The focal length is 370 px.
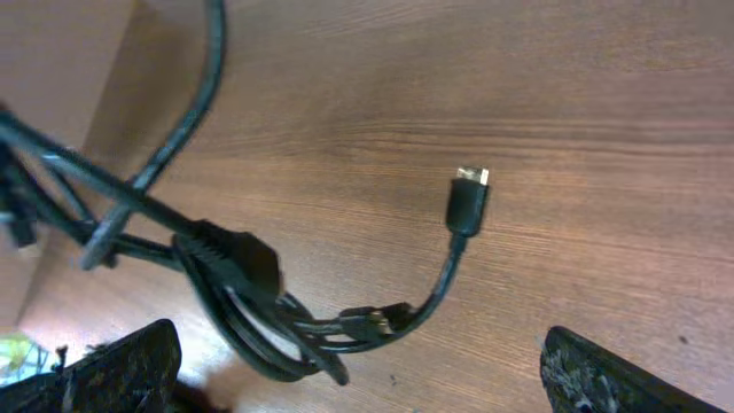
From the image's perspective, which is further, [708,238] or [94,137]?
[94,137]

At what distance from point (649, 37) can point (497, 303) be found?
247 millimetres

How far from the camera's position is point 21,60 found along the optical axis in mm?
740

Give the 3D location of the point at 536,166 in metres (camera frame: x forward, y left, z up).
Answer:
(0.316, -0.146, 0.033)

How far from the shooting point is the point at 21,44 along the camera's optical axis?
2.428 feet

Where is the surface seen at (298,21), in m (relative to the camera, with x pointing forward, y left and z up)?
(0.548, 0.096, 0.273)

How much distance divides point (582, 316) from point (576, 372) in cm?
22.5

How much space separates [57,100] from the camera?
79.3cm

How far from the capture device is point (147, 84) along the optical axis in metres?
0.753

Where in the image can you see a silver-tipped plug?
(469, 197)

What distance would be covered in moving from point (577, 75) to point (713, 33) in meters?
0.089

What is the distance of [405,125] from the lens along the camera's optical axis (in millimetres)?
397

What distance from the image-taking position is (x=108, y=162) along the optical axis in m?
0.749

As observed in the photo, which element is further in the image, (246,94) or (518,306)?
(246,94)

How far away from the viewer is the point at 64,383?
6.1 cm

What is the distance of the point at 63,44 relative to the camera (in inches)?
31.26

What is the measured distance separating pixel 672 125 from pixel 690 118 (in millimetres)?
11
